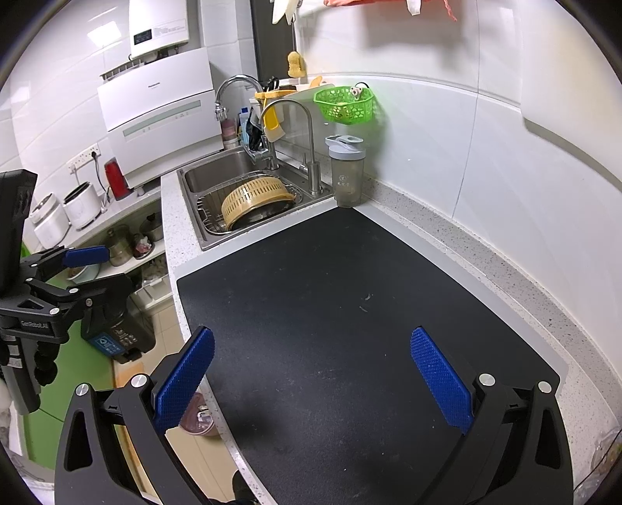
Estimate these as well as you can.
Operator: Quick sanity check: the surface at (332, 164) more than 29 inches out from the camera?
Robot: no
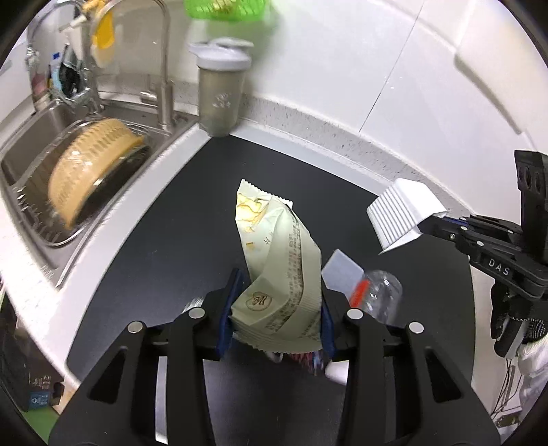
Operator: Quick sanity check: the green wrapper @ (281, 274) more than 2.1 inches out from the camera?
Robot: yes
